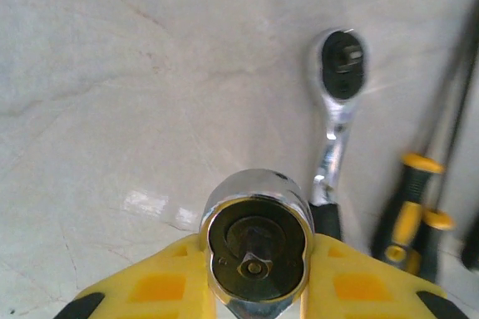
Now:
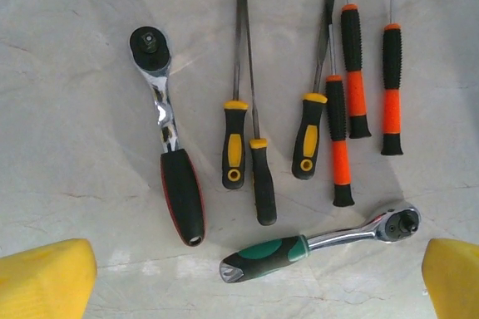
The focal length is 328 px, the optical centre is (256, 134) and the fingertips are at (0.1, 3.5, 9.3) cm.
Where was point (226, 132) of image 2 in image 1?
[396, 194]
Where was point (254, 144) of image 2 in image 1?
[433, 221]
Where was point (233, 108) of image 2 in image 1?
[420, 168]
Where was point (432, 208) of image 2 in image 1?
out of view
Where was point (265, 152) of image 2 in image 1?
[442, 233]
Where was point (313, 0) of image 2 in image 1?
out of view
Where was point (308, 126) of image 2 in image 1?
out of view
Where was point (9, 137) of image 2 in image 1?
[110, 138]
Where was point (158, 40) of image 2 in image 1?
[360, 56]
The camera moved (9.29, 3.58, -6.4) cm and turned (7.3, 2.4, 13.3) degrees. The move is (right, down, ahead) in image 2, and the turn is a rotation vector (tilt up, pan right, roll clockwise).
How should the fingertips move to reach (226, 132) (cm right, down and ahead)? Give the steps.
In image 1: (396, 194)
Lens distortion: small
With the camera's turn undone = (396, 194) rotated by (-7.3, -2.4, -13.3) degrees = (398, 204)
Shift in x = 398 - 226 = 172 px
Pixels from centre = 398 - 256 = 142 px
Depth = (focal length * move right - pixels from centre * move ahead) / shift = (328 * 9.29 - 142 * (-6.4)) / 172 = (3047.12 - (-908.8)) / 172 = 3955.92 / 172 = 23.0 cm
Right of the camera = (x - centre x) * depth / focal length = (226 - 256) * 23.0 / 328 = -2.1 cm
Down from the camera = (y - centre y) * depth / focal length = (132 - 134) * 23.0 / 328 = -0.1 cm
Offset = (right, down, depth) - fingertips = (-2.1, -0.1, 23.0) - (0.1, 3.5, 9.3) = (-2.2, -3.6, 13.7) cm
Is that point where the fingertips would close? no
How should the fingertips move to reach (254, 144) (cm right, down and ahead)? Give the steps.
In image 1: (433, 221)
Lens distortion: small
With the camera's turn undone = (433, 221) rotated by (-7.3, -2.4, -13.3) degrees = (442, 222)
Shift in x = 442 - 254 = 188 px
Pixels from centre = 442 - 256 = 186 px
Depth = (focal length * move right - pixels from centre * move ahead) / shift = (328 * 9.29 - 186 * (-6.4)) / 188 = (3047.12 - (-1190.4)) / 188 = 4237.52 / 188 = 22.5 cm
Right of the camera = (x - centre x) * depth / focal length = (254 - 256) * 22.5 / 328 = -0.1 cm
Down from the camera = (y - centre y) * depth / focal length = (144 - 134) * 22.5 / 328 = 0.7 cm
Offset = (right, down, depth) - fingertips = (-0.1, 0.7, 22.5) - (0.1, 3.5, 9.3) = (-0.2, -2.8, 13.2) cm
Is that point where the fingertips would close? no
